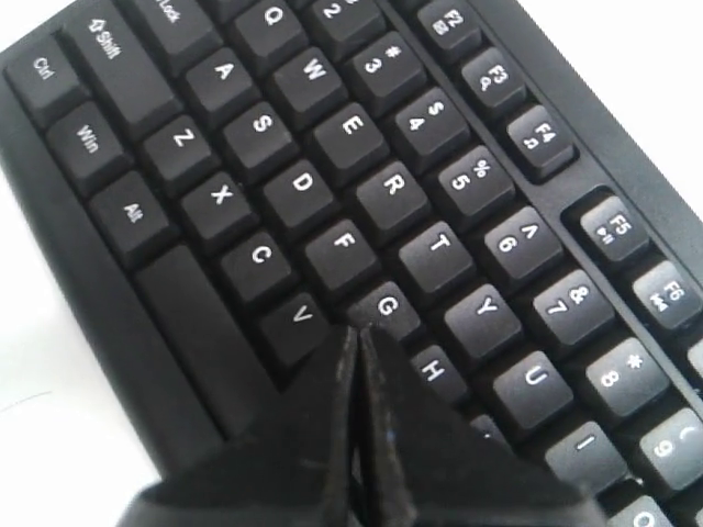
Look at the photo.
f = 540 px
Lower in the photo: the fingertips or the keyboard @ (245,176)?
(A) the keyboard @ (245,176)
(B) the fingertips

B

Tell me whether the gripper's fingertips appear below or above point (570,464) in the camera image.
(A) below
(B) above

B

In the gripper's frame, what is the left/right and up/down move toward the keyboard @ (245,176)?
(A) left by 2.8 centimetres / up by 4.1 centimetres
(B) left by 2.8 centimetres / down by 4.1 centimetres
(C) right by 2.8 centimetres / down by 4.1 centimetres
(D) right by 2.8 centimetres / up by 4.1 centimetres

A

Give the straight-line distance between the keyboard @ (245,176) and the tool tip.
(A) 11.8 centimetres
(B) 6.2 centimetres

B

